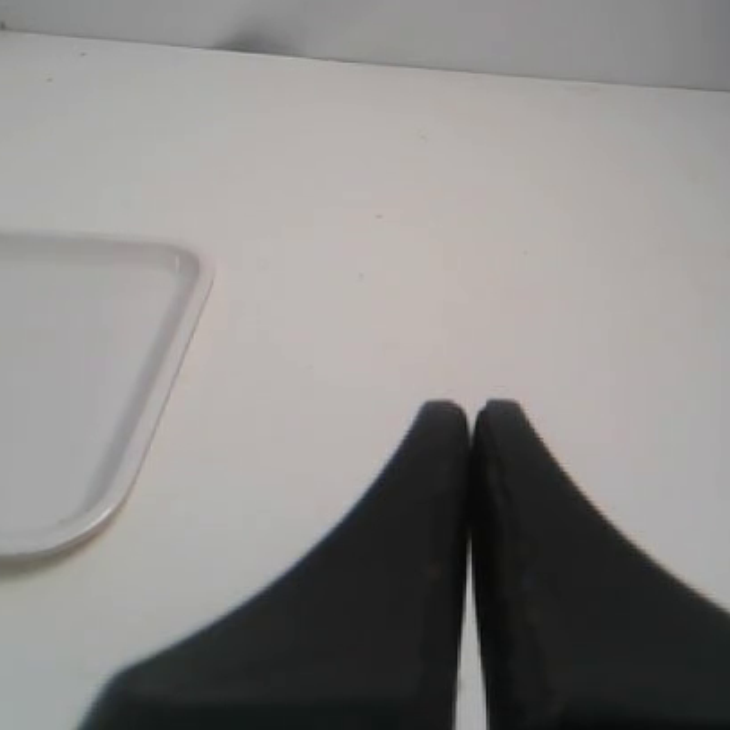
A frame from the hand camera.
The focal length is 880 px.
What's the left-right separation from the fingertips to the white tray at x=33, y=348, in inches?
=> Left: 7.3in
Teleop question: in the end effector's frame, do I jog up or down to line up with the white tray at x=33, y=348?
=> Down
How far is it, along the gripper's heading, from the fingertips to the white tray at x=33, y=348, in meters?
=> ~0.258m
